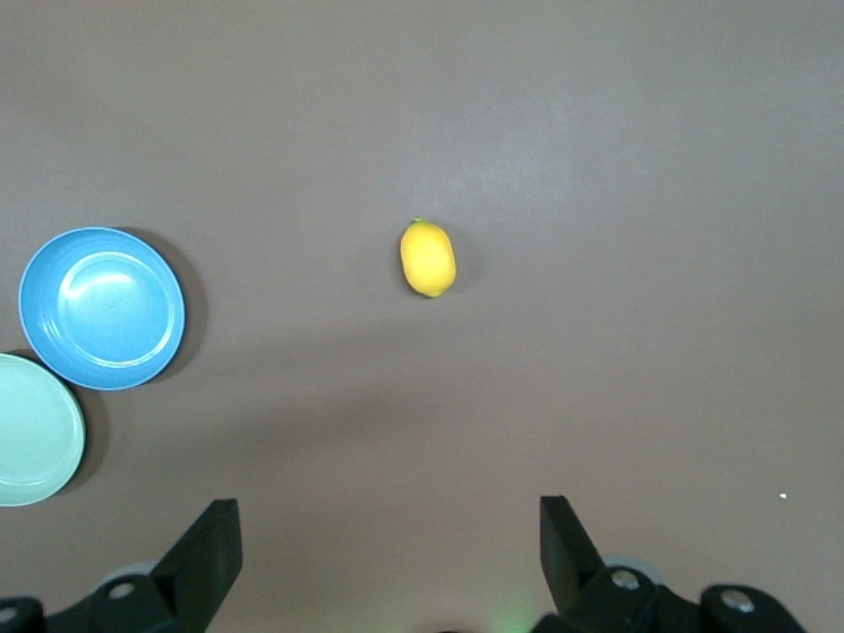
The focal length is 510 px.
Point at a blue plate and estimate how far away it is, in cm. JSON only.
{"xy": [100, 302], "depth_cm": 63.2}
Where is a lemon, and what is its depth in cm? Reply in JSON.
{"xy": [429, 264], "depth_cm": 57.2}
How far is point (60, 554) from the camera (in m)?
0.690
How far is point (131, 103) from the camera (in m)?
0.598
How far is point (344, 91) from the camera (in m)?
0.592
